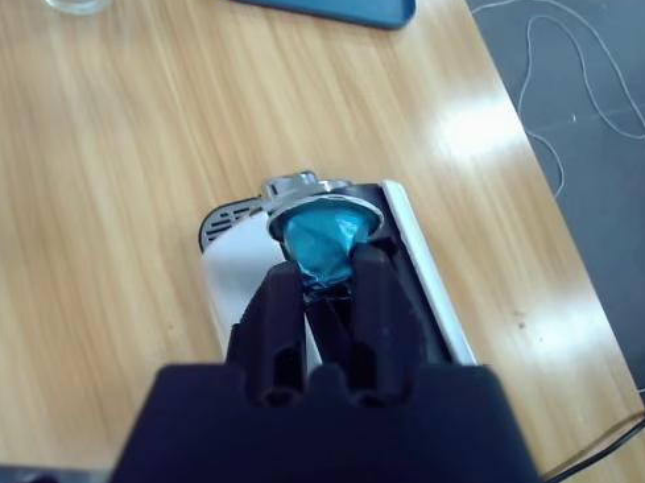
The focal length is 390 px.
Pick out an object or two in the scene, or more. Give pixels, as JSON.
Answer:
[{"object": "blue capsule", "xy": [327, 240]}]

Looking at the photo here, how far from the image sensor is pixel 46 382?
289mm

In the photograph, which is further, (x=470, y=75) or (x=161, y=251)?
(x=470, y=75)

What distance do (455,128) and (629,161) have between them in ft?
5.350

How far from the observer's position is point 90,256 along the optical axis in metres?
0.324

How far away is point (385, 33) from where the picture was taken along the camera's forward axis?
0.474 m

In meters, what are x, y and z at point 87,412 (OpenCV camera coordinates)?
(-0.180, 0.131, 0.290)

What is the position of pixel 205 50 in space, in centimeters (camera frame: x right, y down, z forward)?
(-11.6, -18.8, 40.7)

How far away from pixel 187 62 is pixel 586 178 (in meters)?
1.630

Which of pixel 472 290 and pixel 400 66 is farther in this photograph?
pixel 400 66

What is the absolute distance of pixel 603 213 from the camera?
4.983 ft

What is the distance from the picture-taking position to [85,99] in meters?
0.361

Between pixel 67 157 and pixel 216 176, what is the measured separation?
0.405 feet

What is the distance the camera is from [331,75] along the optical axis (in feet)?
1.436

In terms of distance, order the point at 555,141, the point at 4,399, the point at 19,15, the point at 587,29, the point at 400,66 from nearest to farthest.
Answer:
1. the point at 4,399
2. the point at 19,15
3. the point at 400,66
4. the point at 555,141
5. the point at 587,29

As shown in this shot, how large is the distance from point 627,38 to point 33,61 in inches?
93.05

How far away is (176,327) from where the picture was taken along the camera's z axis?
324 millimetres

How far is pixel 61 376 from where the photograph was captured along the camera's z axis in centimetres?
29.3
